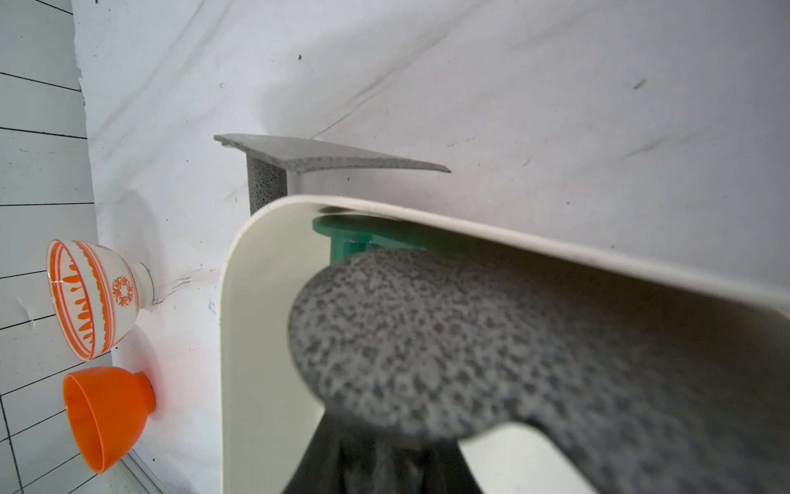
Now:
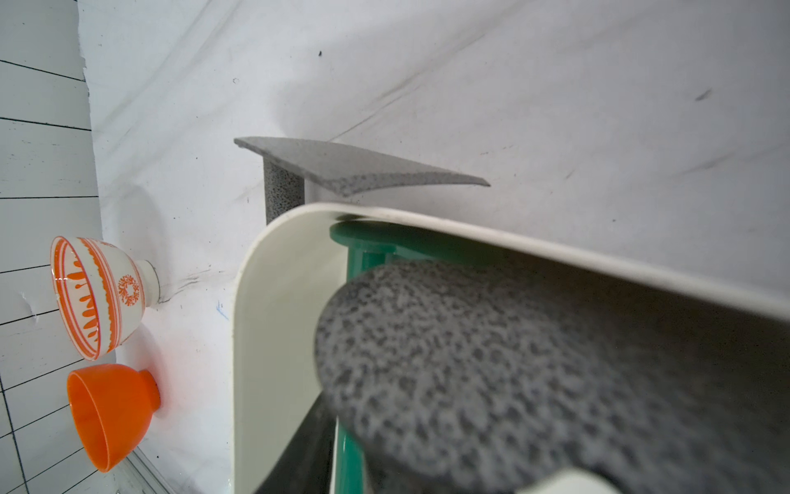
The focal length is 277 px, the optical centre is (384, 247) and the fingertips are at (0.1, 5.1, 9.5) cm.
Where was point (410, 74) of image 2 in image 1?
[382, 73]
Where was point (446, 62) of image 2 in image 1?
[414, 61]
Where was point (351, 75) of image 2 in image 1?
[329, 77]
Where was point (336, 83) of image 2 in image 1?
[315, 84]
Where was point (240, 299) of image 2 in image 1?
[226, 291]
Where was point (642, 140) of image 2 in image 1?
[589, 127]
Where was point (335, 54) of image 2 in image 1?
[314, 58]
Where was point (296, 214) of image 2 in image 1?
[277, 206]
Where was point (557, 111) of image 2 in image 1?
[514, 103]
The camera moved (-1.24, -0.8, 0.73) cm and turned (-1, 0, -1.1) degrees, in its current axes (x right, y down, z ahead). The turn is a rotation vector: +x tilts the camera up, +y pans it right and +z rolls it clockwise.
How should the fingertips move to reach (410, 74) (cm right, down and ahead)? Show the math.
In image 1: (382, 73)
Lens distortion: small
Corrected for the turn = (382, 73) rotated by (1, 0, 1.1) degrees = (385, 66)
Parallax in x = 385 - 410 = -25 px
Pixels from centre = 385 - 384 = 1 px
Depth = (focal length * move right - pixels from centre * move ahead) / parallax = (277 * (-1.24) - 1 * 0.73) / (-25) = (-343.48 - 0.73) / (-25) = -344.21 / (-25) = 13.8 cm
Right of the camera: about 1.3 cm
Down from the camera: about -8.0 cm
From the fingertips = (right, down, depth) - fingertips = (1.3, -8.0, 13.8) - (0.1, 5.1, 9.5) = (1.2, -13.1, 4.3) cm
Would the fingertips close on that exact spot? no
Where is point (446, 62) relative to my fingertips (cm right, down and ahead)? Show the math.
In image 1: (414, 61)
Lens distortion: small
Corrected for the turn = (414, 61) rotated by (1, 0, 1.1) degrees = (418, 55)
Parallax in x = 418 - 446 = -28 px
Pixels from centre = 418 - 384 = 34 px
Depth = (focal length * move right - pixels from centre * move ahead) / parallax = (277 * (-1.24) - 34 * 0.73) / (-28) = (-343.48 - 24.82) / (-28) = -368.3 / (-28) = 13.2 cm
Right of the camera: about 3.0 cm
Down from the camera: about -8.3 cm
From the fingertips = (right, down, depth) - fingertips = (3.0, -8.3, 13.2) - (0.1, 5.1, 9.5) = (2.9, -13.4, 3.7) cm
Would the fingertips close on that exact spot? no
